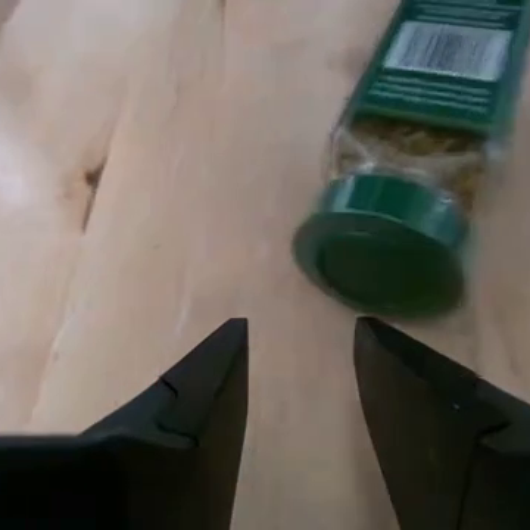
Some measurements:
If the photo is cropped starting at the lower edge, would the green-capped spice jar be removed before the cap at pixel (380, 237)?
Answer:
no
Sorting the green-capped spice jar and the cap at pixel (380, 237) by pixel row counted from the top, smallest first, which ends up first in the list: the green-capped spice jar or the cap at pixel (380, 237)?
Answer:
the green-capped spice jar
If this photo were printed as a transparency, would the green-capped spice jar appear on the left or right when viewed face-up?
Answer:
right
Does the green-capped spice jar appear somewhere other than left of the photo's centre?
Answer:
yes
